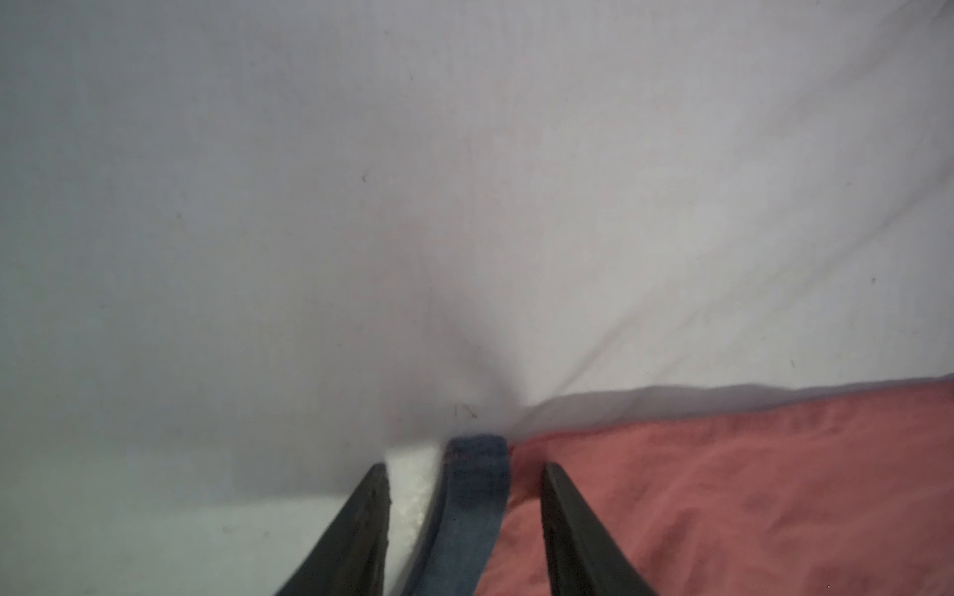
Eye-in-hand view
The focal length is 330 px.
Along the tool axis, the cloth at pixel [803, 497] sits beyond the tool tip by 0.018 m.
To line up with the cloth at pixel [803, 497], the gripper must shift right.
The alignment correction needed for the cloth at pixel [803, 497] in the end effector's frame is 0.127 m right and 0.033 m down.
